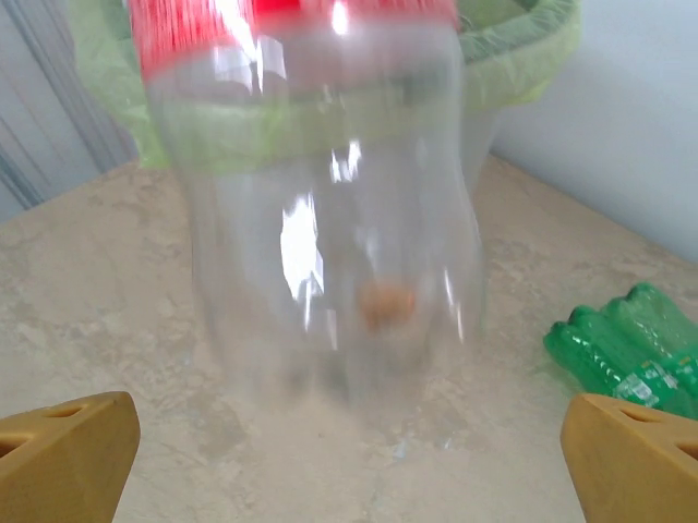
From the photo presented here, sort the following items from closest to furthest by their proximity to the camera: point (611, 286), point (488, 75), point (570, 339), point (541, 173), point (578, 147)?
point (488, 75) < point (570, 339) < point (611, 286) < point (578, 147) < point (541, 173)

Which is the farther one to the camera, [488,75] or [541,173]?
[541,173]

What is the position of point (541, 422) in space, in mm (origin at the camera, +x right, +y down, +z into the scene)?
(178, 149, 388)

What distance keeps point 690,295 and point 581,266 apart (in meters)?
0.115

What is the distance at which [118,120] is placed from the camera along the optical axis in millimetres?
211

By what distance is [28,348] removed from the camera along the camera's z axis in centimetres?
43.8

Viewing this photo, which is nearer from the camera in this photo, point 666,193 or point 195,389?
point 195,389

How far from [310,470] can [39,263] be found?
0.402 metres

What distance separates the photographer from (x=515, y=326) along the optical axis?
17.70 inches

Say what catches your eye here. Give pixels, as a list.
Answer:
- clear plastic bottle [316, 218]

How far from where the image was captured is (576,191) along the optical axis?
579 millimetres

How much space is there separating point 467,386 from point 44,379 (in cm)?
41.2

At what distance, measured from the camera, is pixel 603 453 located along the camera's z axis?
8.0cm

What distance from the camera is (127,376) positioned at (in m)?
0.418

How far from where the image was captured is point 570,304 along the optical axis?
1.527ft

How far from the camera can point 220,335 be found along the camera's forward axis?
17.55 inches

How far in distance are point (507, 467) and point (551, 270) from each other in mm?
232

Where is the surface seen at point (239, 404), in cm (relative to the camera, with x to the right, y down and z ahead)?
(-10.0, 13.7, 40.1)
